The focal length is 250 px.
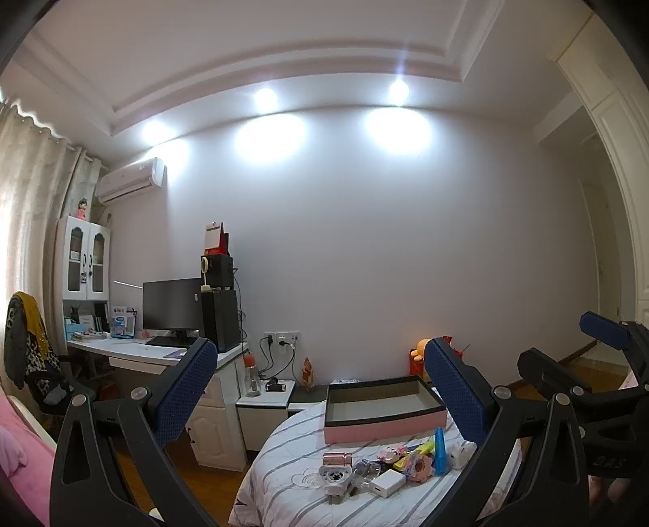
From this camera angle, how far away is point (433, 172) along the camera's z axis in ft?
5.66

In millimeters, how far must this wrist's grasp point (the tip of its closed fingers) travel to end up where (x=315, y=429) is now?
528

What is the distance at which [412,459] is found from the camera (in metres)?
0.30

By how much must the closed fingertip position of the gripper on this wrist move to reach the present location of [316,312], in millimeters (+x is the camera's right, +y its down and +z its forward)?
(-12, 270, 1515)

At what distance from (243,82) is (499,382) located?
3.13 meters

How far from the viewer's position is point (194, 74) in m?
1.29

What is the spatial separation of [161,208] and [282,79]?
4.722 feet

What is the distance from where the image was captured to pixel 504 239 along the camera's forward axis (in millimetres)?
1641

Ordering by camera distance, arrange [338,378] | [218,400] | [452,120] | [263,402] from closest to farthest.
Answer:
[218,400]
[263,402]
[338,378]
[452,120]

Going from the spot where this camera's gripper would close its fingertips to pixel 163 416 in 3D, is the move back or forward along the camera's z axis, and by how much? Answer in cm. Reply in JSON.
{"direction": "back", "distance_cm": 7.0}

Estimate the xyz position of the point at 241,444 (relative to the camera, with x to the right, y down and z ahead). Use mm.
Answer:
(-453, 1046, 1153)

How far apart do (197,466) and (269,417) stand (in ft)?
2.05

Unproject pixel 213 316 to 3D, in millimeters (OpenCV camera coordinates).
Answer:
(-601, 286, 1327)

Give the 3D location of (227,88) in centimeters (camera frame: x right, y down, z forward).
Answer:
(-69.1, -135.5, 144.9)

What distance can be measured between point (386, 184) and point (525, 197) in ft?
4.71

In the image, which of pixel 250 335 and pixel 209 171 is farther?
pixel 209 171

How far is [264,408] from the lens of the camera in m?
1.22

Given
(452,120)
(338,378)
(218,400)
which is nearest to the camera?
(218,400)

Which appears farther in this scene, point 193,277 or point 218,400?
point 193,277

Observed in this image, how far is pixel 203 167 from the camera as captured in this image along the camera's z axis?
181.6 centimetres

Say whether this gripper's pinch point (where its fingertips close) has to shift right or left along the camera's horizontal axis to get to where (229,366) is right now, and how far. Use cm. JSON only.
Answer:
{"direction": "left", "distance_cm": 49.6}

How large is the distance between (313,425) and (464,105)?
2.63m

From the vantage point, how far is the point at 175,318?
4.917 ft

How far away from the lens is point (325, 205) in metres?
1.73

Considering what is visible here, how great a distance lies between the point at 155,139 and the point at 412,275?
2.58 m

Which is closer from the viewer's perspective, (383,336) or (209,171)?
(383,336)

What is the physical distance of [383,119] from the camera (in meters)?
1.80
